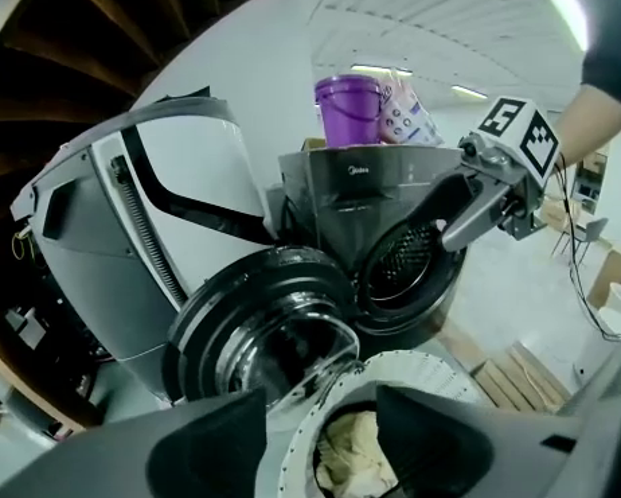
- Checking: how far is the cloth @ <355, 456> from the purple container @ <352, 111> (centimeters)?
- approx. 95.0 centimeters
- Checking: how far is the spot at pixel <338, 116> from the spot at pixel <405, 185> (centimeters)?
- approx. 22.9 centimeters
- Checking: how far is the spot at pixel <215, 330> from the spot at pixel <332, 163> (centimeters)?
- approx. 39.1 centimeters
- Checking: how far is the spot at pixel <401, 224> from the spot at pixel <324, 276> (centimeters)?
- approx. 27.7 centimeters
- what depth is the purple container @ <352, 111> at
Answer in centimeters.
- approx. 44.7 centimeters
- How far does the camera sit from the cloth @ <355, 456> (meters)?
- approx. 0.404 meters
